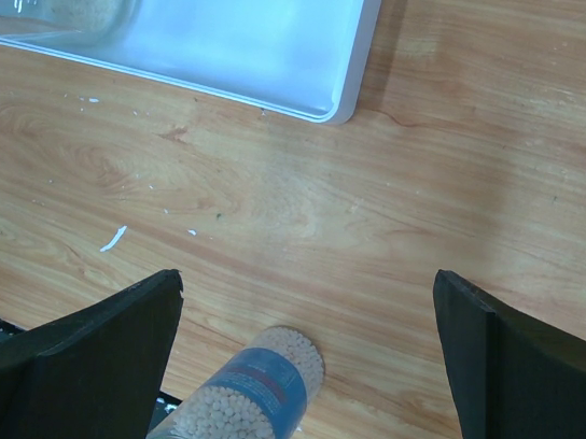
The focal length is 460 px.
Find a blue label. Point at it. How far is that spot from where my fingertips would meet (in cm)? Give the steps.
Where the fingertips would meet: at (305, 280), depth ≈ 14.9 cm
Blue label: at (260, 374), depth ≈ 25.9 cm
Ahead = object depth − fingertip depth = 25.9 − 14.9 = 11.0 cm
Right of the fingertips ≈ -3.0 cm
Down from the fingertips ≈ 6.8 cm
Total distance = √(ahead² + right² + down²) = √(11.0² + (-3.0)² + 6.8²) = 13.3 cm
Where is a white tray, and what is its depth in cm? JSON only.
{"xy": [250, 33], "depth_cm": 30.0}
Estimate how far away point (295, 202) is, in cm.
31.2
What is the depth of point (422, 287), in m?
0.30
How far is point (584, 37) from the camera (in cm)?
24.9
